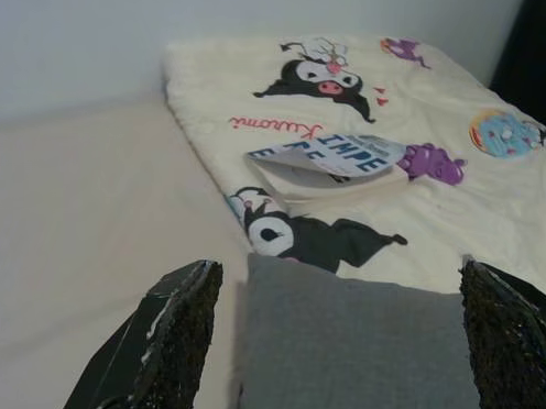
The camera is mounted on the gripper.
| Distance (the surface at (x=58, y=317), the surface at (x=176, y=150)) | 329 millimetres |
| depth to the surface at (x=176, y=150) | 723 millimetres |
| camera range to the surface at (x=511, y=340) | 84 millimetres |
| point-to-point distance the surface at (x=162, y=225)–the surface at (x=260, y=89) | 350 millimetres |
